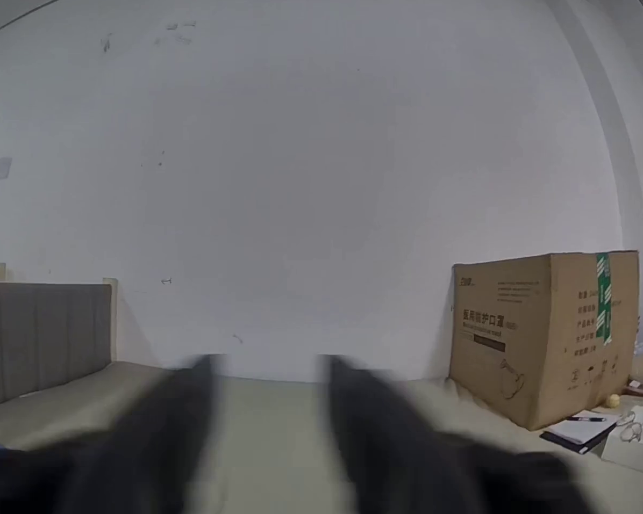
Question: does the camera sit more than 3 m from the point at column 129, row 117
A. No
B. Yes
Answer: A. No

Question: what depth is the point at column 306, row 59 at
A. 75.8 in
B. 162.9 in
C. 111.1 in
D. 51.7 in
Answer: D. 51.7 in

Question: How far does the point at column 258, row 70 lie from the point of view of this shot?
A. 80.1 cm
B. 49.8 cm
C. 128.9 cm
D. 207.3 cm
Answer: C. 128.9 cm

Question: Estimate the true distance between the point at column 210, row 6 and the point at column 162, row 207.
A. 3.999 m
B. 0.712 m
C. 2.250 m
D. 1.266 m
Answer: D. 1.266 m

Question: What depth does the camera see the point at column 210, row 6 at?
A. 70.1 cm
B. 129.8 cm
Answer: B. 129.8 cm

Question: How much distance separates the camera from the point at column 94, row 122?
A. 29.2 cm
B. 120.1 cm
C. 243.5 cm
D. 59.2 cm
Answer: B. 120.1 cm

